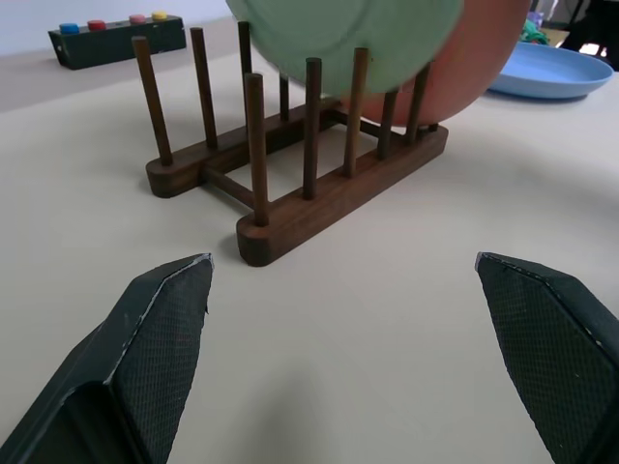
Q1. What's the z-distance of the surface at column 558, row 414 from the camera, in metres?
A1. 0.069

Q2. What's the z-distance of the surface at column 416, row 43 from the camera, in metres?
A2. 0.211

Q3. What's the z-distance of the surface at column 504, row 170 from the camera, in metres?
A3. 0.317

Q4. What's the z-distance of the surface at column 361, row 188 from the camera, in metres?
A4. 0.264

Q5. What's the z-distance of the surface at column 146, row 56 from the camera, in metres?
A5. 0.228

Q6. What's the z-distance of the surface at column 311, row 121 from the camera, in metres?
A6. 0.213

